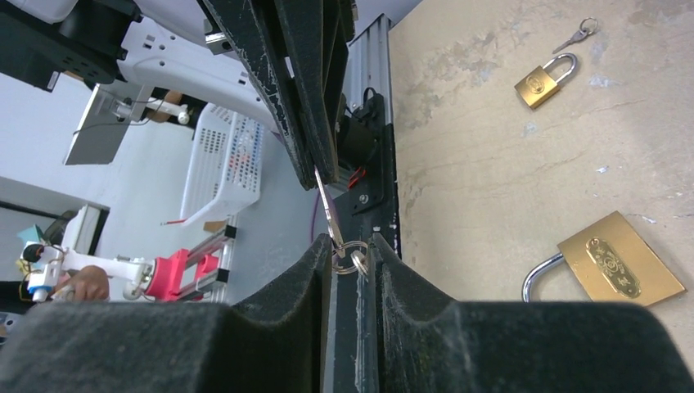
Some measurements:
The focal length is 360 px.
the spot at (10, 250) distance from lens: 214.6 cm.
estimated depth of the spot at (670, 192): 25.4 cm.
line length the spot at (520, 277) to the spot at (10, 250): 290.6 cm.
the spot at (520, 277) vs the spot at (120, 199) nearer camera: The spot at (520, 277).
the spot at (352, 229) depth value: 52.1 cm.
camera-to-spot at (656, 135) distance: 27.2 cm.
the spot at (127, 104) camera depth: 111.8 cm.
